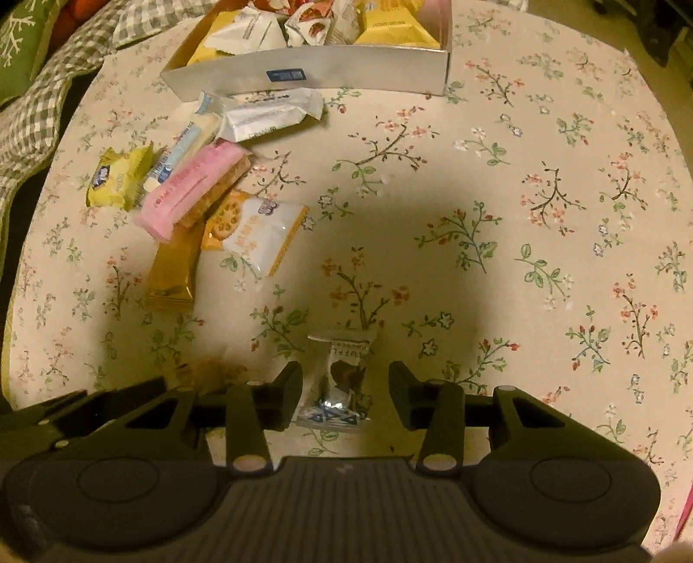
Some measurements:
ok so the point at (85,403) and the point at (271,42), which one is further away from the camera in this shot point at (271,42)
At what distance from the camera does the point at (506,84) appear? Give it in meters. 0.204
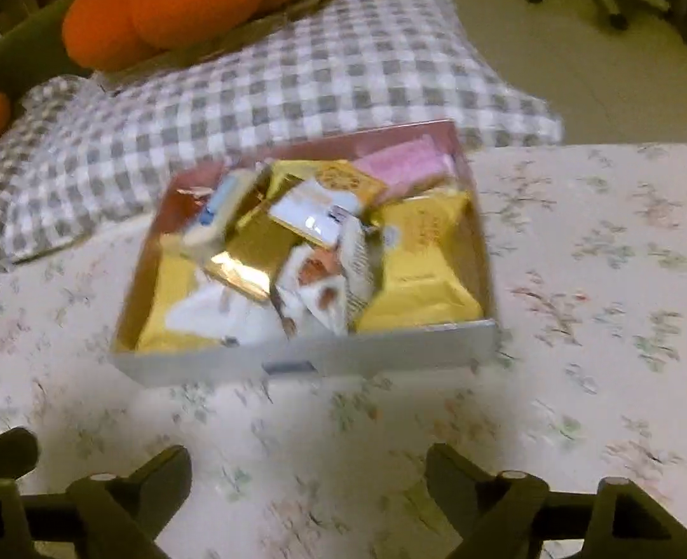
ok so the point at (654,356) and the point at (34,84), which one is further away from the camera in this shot point at (34,84)
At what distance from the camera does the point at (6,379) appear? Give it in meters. 0.356
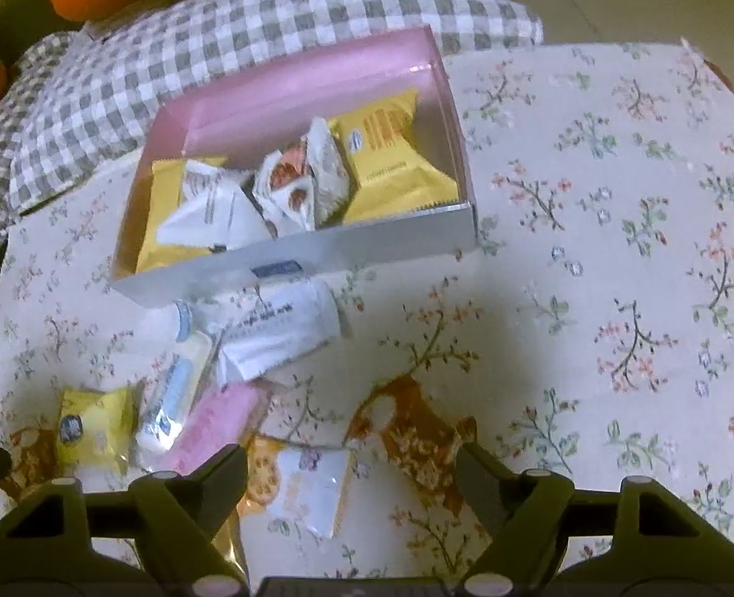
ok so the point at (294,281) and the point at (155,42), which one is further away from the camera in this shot point at (155,42)
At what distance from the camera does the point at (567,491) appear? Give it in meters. 0.080
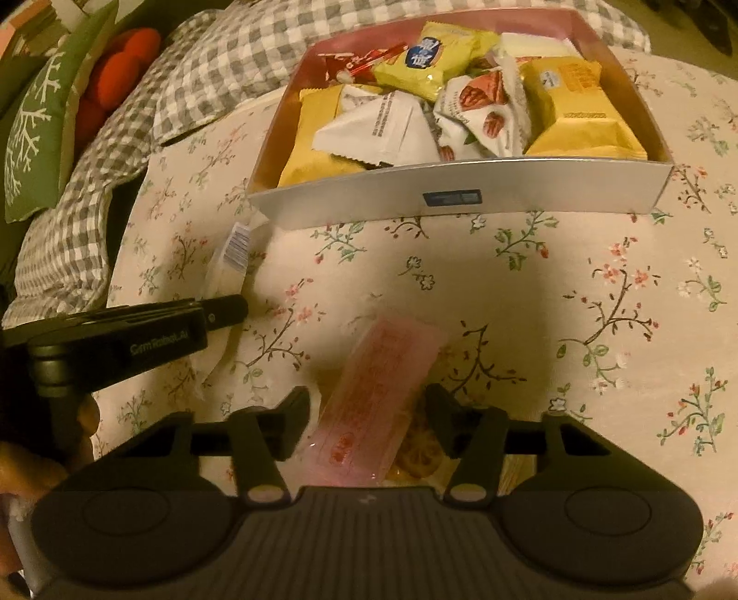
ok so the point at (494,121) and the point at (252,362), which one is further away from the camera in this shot point at (252,362)
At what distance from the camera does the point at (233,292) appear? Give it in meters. 0.202
